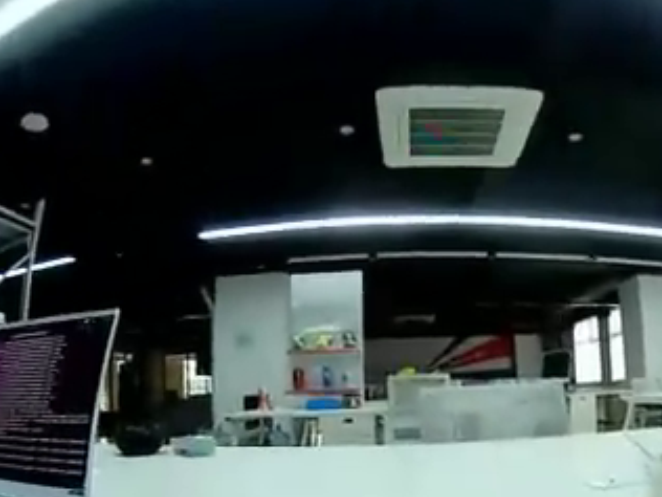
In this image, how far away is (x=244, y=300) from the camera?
5.690m

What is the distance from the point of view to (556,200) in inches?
144.00

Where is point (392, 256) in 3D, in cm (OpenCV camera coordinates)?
(75.7, 10.3, 543.5)

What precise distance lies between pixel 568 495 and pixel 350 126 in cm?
274.3

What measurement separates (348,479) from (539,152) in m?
2.983

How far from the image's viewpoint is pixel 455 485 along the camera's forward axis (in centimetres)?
55.2

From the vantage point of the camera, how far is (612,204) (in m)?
3.560

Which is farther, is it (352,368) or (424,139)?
(352,368)

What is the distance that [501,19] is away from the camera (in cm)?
192.5

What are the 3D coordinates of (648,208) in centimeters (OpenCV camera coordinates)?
(299.2, -57.9, 351.4)

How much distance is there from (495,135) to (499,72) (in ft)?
1.540

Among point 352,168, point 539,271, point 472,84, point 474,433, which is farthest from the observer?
point 539,271

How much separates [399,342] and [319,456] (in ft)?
14.395

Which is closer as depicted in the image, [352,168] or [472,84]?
[472,84]

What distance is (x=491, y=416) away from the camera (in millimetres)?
1116

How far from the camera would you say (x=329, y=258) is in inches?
216.34

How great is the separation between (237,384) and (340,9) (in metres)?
4.482

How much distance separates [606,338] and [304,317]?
3852 millimetres

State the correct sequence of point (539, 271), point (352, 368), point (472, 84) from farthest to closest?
point (539, 271) > point (352, 368) > point (472, 84)

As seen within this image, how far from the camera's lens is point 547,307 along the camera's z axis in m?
5.144

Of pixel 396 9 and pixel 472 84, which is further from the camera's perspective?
pixel 472 84

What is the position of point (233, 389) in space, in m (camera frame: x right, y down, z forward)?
(-1.256, 1.670, 5.239)

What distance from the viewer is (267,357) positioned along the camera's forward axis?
210.65 inches
